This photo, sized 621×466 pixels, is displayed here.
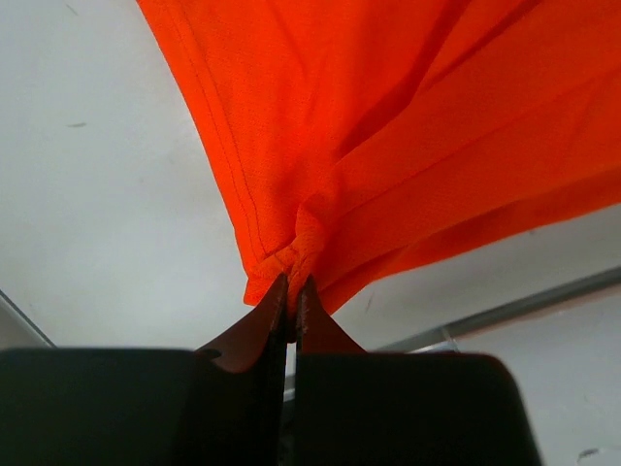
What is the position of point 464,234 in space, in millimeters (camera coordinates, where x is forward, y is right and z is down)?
(219, 89, -1)

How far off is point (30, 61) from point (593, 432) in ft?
1.563

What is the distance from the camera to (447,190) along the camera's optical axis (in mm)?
194

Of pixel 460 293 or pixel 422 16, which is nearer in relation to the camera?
pixel 422 16

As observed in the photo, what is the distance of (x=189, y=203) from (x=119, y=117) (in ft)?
0.228

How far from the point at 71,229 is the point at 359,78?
24.1cm

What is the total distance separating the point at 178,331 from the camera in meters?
0.320

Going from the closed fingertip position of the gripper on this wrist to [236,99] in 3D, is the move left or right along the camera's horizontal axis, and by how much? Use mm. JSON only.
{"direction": "left", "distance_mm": 37}

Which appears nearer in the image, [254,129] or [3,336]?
[254,129]

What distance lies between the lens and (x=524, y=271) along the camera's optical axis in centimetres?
24.6

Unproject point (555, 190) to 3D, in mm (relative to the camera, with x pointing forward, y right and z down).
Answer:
(200, 130, -24)

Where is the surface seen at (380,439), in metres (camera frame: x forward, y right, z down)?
(0.029, 0.005, 0.016)

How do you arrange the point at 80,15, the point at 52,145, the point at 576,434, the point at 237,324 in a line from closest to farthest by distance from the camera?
the point at 237,324 < the point at 80,15 < the point at 52,145 < the point at 576,434

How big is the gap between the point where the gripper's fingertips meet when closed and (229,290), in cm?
15.5

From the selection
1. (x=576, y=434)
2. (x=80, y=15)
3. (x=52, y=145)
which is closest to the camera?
(x=80, y=15)

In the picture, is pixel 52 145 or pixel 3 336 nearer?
pixel 52 145

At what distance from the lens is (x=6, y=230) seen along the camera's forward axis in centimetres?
30.2

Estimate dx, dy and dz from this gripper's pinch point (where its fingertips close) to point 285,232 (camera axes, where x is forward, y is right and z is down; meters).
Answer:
(0.081, -0.009, -0.019)

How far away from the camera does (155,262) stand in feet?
0.957

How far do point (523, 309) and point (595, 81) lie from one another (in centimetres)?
14.6

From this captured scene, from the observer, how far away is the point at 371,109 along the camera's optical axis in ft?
0.689

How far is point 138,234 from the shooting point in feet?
0.928

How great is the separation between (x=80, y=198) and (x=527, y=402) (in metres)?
0.368

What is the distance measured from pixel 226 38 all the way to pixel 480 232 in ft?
0.587

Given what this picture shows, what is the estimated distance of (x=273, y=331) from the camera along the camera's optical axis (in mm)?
90

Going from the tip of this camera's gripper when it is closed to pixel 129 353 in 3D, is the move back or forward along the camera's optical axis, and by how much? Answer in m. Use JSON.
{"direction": "back", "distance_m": 0.115}

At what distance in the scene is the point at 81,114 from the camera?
0.248 m
